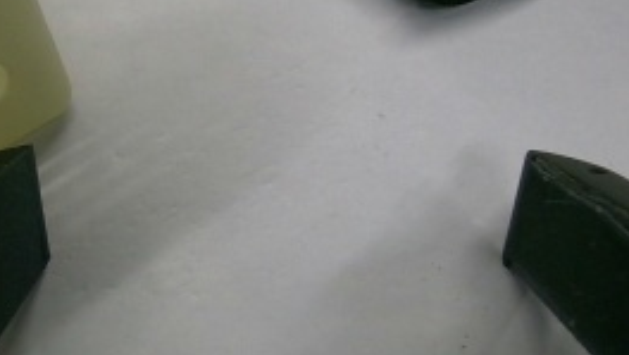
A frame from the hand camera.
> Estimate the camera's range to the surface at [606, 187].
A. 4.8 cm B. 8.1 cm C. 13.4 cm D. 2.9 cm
B
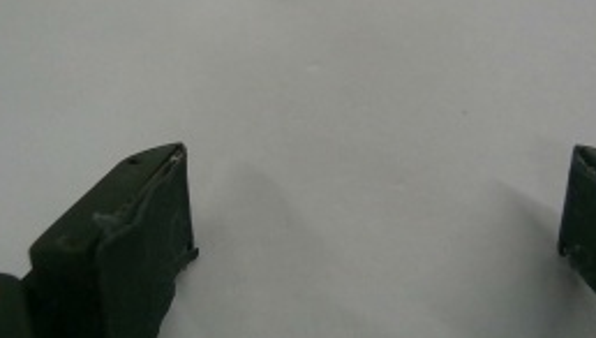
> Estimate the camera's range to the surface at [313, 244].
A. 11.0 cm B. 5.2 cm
A
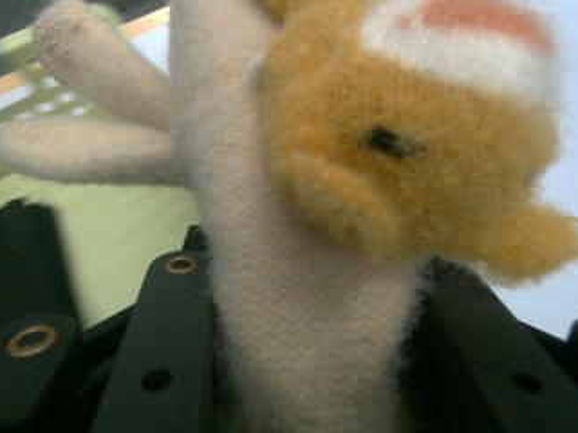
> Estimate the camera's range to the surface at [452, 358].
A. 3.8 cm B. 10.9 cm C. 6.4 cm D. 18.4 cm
C
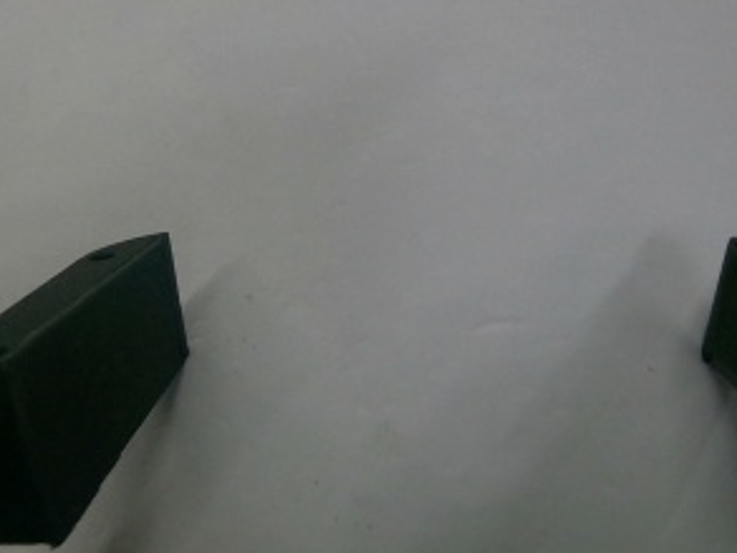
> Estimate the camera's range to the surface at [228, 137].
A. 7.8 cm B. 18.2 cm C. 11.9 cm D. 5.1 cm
C
